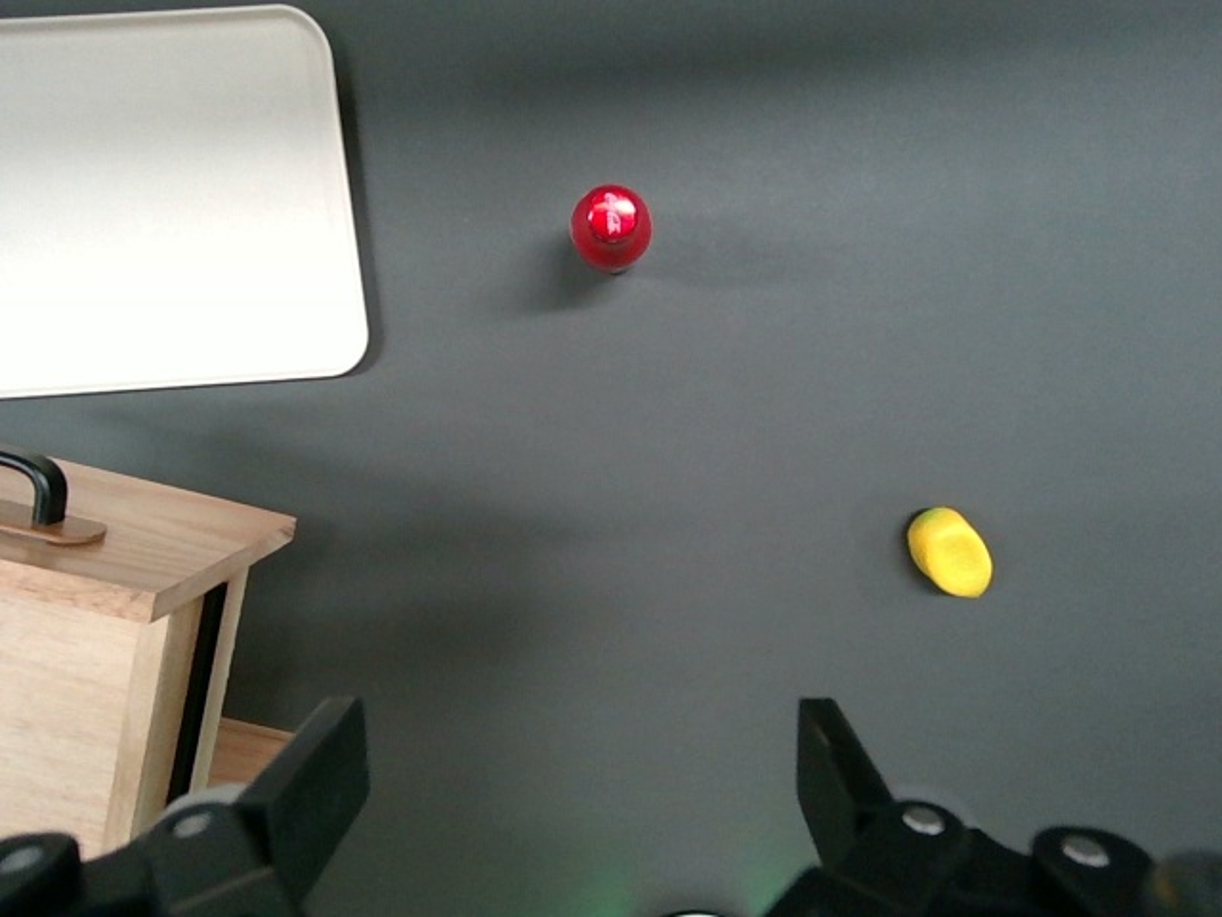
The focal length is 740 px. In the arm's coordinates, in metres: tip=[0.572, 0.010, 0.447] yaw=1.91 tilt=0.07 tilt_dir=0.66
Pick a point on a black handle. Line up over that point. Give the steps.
Black handle: at (48, 482)
Spot straight below the gripper: (597, 413)
Error right in the image ≈ -0.255 m
Error up in the image ≈ 0.010 m (as if seen from straight overhead; perspective puts the point's pixel below the landing spot)
Image right, in the arm's axes = (cos(yaw), sin(yaw)) = (cos(1.91), sin(1.91)) = (-0.333, 0.943)
Image up, in the arm's axes = (-sin(yaw), cos(yaw)) = (-0.943, -0.333)
Move = error right × image right + error up × image up = -0.255 × (-0.333, 0.943) + 0.010 × (-0.943, -0.333) = (0.075, -0.244) m
Goal = tip + move = (0.572, 0.010) + (0.075, -0.244) = (0.647, -0.234) m
Length of the move = √(0.075² + (-0.244)²) = 0.255 m
Lined up before moving (within 0.02 m)? 0.255 ≥ 0.02, so no
